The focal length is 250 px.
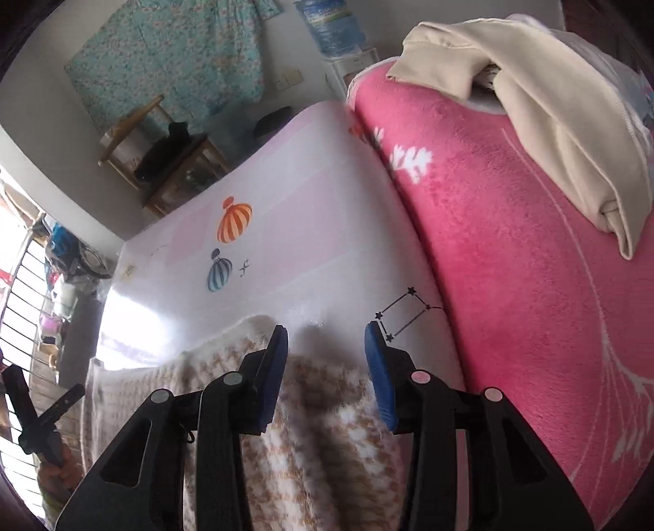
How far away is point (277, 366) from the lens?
96 millimetres

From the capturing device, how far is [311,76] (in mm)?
1164

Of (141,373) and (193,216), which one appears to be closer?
(141,373)

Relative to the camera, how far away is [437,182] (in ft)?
0.594

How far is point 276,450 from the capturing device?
0.110 metres

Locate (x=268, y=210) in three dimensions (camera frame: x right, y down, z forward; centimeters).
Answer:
(-6.3, -6.6, 27.3)

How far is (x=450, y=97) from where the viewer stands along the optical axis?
18.8cm

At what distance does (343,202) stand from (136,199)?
1.693 meters

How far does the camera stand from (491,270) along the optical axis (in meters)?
0.136

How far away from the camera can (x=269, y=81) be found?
114.5 centimetres

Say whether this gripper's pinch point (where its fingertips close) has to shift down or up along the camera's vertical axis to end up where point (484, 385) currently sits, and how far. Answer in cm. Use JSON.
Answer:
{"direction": "down", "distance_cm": 3.2}

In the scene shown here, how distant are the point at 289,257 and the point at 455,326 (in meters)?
0.146

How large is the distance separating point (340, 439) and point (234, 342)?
0.093 meters

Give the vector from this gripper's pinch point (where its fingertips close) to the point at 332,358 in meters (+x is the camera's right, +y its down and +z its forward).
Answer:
(0.004, 0.019, 0.022)

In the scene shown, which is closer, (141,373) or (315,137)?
(141,373)

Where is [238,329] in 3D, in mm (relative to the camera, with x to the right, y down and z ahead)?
(-60, 42, 165)

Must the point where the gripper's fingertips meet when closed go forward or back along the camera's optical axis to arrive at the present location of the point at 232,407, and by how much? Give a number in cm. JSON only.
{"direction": "back", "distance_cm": 6.2}

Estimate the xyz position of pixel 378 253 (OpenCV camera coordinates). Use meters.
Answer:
(0.037, -0.012, 0.175)

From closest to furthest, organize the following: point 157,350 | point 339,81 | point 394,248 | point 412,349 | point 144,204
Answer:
1. point 412,349
2. point 394,248
3. point 157,350
4. point 144,204
5. point 339,81

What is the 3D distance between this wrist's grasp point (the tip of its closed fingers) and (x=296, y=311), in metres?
0.062

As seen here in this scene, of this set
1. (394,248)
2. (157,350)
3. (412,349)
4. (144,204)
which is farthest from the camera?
(144,204)

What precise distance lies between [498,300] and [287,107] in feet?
4.691

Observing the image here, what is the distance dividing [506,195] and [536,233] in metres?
0.035

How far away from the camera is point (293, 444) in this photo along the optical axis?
11.0 centimetres

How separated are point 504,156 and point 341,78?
49.36 inches

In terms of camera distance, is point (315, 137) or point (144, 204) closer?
point (315, 137)

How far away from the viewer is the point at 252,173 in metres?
0.338
